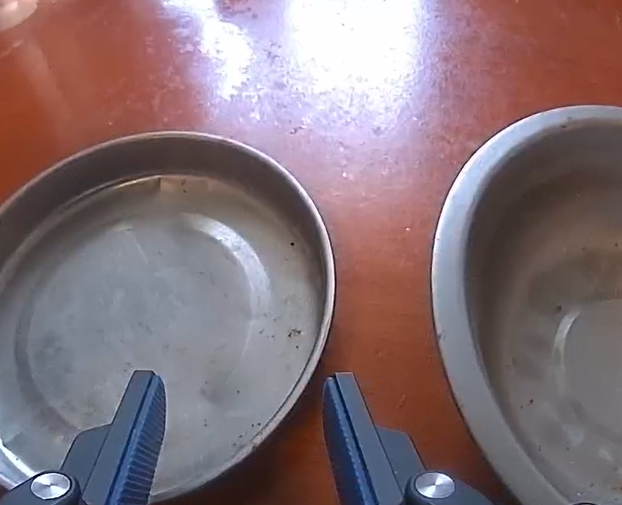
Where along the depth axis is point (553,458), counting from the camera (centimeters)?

13.3 centimeters

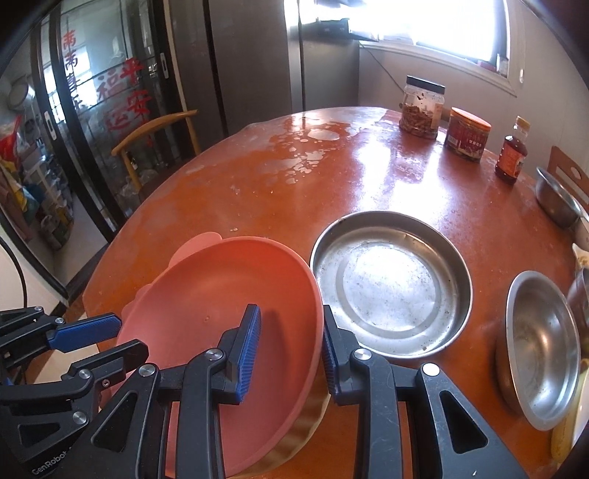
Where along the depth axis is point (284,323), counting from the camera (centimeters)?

12.5 centimeters

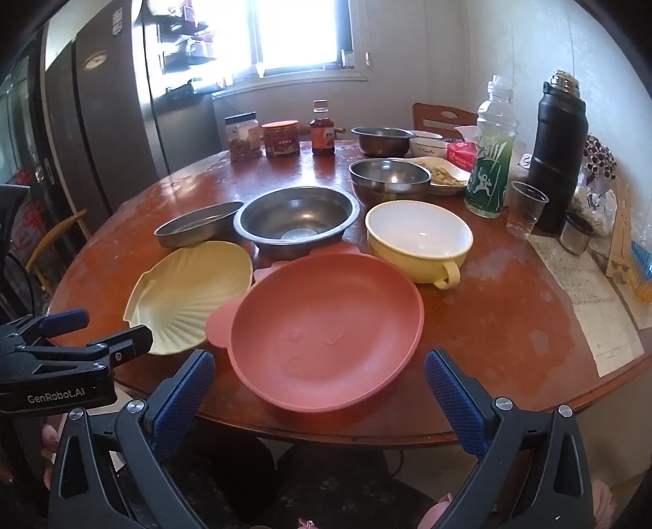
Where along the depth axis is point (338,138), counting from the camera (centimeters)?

127.5 centimeters

